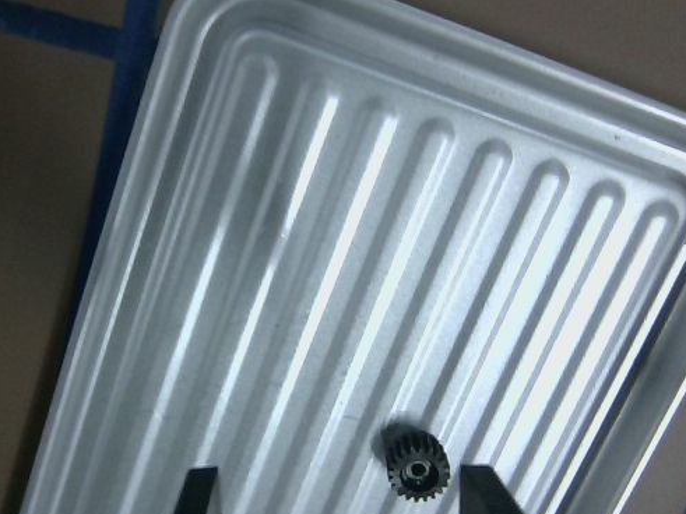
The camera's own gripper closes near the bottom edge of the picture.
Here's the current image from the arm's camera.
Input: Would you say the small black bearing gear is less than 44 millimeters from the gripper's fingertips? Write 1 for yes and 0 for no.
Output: 0
